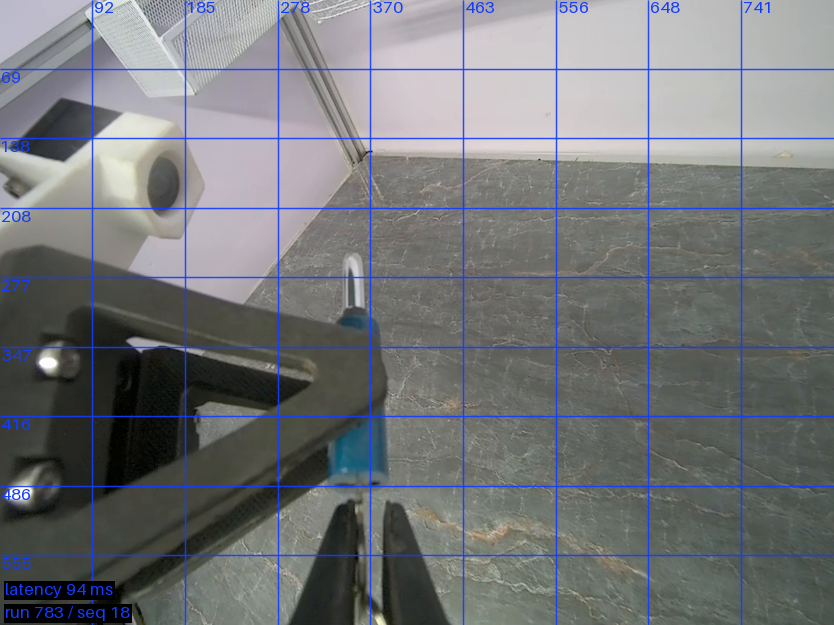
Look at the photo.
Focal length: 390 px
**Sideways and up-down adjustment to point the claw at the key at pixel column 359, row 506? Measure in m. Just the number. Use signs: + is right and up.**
(-0.001, 0.008)

